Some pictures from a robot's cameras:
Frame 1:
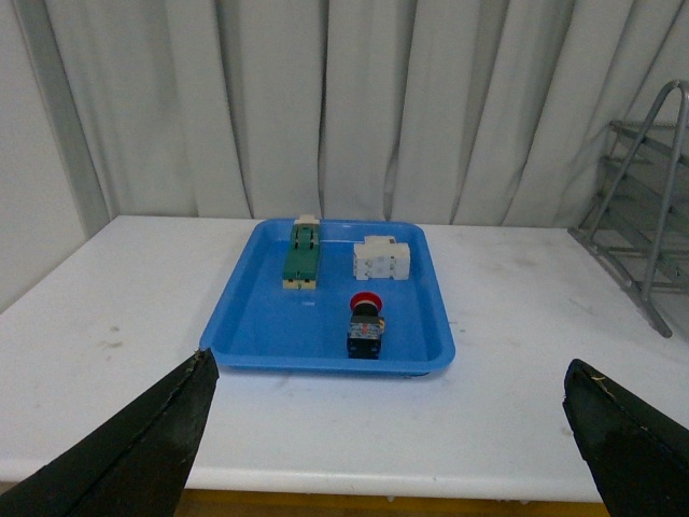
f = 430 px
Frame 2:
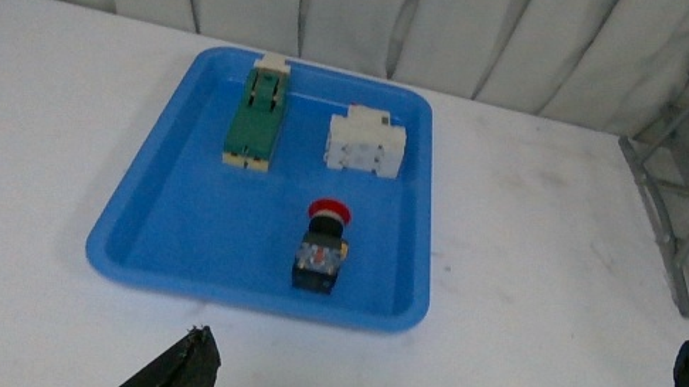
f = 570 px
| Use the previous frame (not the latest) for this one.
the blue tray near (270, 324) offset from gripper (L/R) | left 9.6 cm |
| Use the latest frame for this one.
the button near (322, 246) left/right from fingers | left 5.9 cm |
